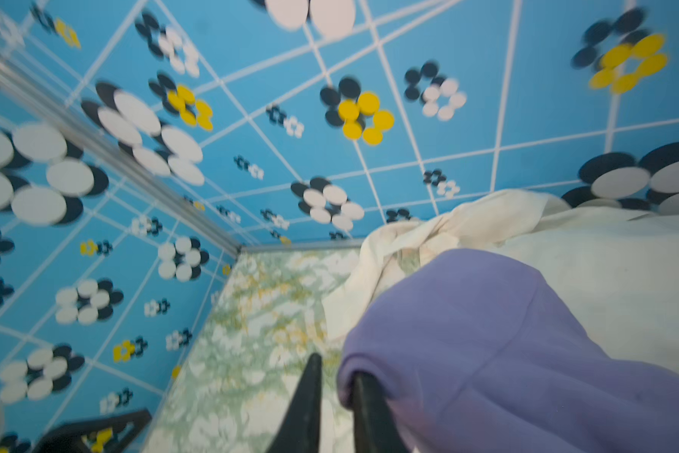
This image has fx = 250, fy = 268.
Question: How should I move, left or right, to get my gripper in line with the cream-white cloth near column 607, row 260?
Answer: Right

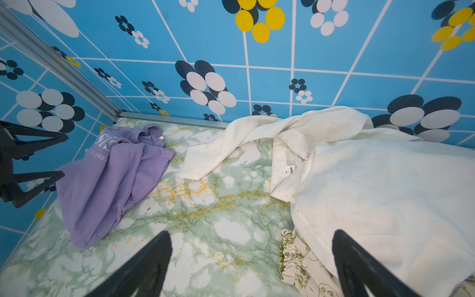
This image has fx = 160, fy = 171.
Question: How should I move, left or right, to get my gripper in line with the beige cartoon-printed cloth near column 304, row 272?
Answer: Right

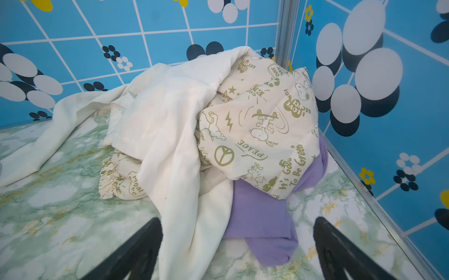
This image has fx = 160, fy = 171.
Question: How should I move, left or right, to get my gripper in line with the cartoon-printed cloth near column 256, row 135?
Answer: Right

